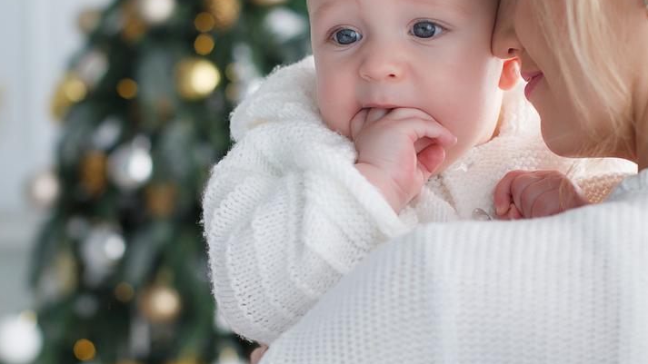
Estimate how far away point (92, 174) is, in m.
2.514
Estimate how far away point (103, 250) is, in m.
2.500
